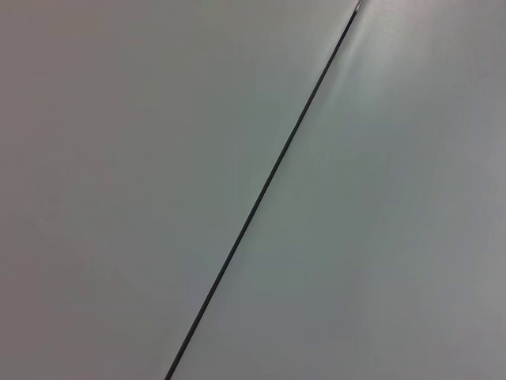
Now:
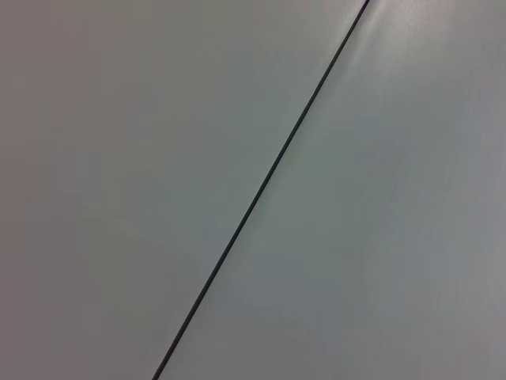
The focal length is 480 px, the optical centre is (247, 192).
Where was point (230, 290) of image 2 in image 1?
[218, 331]
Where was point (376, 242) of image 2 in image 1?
[365, 273]
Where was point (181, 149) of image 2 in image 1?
[163, 188]
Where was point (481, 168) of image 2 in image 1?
[465, 193]
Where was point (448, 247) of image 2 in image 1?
[438, 275]
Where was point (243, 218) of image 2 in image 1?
[229, 255]
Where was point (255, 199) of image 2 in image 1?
[241, 235]
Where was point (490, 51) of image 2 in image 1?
[468, 76]
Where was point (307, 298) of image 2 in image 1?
[298, 334]
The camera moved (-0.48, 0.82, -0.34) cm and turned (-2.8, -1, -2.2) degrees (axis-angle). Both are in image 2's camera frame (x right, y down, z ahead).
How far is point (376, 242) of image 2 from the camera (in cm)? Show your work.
Same point in image 1: (365, 273)
Lens distortion: small
Without the rotation = (365, 273) rotated by (2.8, 1, 2.2) degrees = (370, 254)
Disparity in y = 254 - 242 = 12 px
Pixels from centre = 254 - 192 = 62 px
Depth = (focal length * move down - pixels from centre * move ahead) / disparity = (480 * 0.82 - 62 * (-0.34)) / 12 = (393.6 - (-21.08)) / 12 = 414.68 / 12 = 34.6 cm
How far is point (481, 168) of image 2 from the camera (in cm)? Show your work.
Same point in image 1: (465, 193)
Lens distortion: small
Without the rotation = (465, 193) rotated by (2.8, 1, 2.2) degrees = (476, 178)
Disparity in y = 178 - 168 = 10 px
Pixels from centre = 178 - 192 = -14 px
Depth = (focal length * move down - pixels from centre * move ahead) / disparity = (480 * 0.82 - (-14) * (-0.34)) / 10 = (393.6 - 4.76) / 10 = 388.84 / 10 = 38.9 cm
